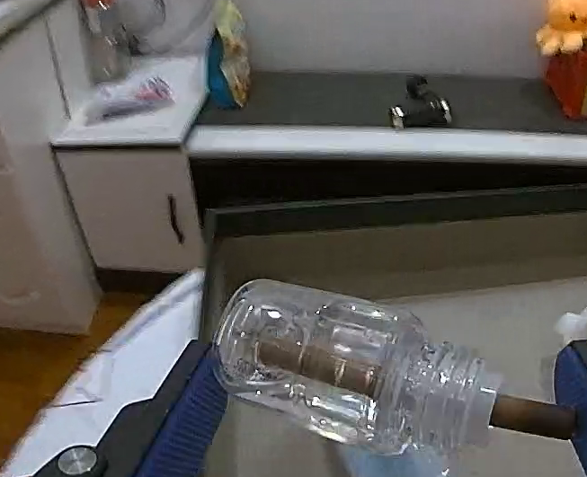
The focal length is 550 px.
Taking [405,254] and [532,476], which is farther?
[405,254]

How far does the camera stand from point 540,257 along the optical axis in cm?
31.7

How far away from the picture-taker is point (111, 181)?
1.107 meters

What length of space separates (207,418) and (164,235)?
111.4cm

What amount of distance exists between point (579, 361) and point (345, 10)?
122.9 centimetres

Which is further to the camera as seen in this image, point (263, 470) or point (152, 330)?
point (152, 330)

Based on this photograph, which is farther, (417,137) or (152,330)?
(417,137)

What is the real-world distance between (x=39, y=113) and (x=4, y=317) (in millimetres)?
518

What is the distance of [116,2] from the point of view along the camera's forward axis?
3.862 feet

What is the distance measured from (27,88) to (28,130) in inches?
3.17

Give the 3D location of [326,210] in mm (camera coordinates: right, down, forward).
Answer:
(18, -15, 301)

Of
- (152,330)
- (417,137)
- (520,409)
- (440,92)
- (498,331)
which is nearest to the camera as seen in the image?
(520,409)

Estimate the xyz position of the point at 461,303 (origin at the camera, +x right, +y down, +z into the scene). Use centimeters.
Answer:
(9.6, 3.8, 30.9)

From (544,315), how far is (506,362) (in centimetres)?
4.3

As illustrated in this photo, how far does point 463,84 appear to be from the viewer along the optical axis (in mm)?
1205

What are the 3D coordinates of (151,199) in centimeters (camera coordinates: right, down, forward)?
(-29.7, -7.7, 112.8)

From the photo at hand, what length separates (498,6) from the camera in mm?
1145

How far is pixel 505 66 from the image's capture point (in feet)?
4.054

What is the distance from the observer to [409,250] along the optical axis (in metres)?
0.314

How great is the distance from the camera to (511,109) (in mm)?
1112

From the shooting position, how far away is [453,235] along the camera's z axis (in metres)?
0.310

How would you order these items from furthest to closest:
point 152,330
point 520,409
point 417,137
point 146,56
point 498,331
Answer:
point 146,56 > point 417,137 > point 152,330 > point 498,331 > point 520,409

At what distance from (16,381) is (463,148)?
1.090 m
